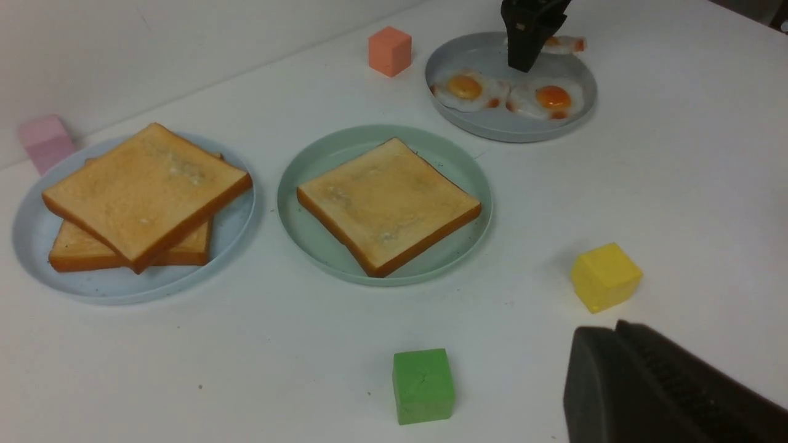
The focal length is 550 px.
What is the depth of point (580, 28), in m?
0.73
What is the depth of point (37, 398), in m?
0.36
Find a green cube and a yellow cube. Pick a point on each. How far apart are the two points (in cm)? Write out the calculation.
Green cube: at (422, 373), depth ≈ 34.7 cm
Yellow cube: at (606, 274), depth ≈ 41.0 cm
Offset in the image plane ≈ 14.9 cm
Depth offset = 41.0 − 34.7 = 6.3 cm
Straight-line distance = √(offset in the image plane² + depth offset²) = √(14.9² + 6.3²) = 16.2 cm
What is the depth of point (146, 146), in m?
0.47
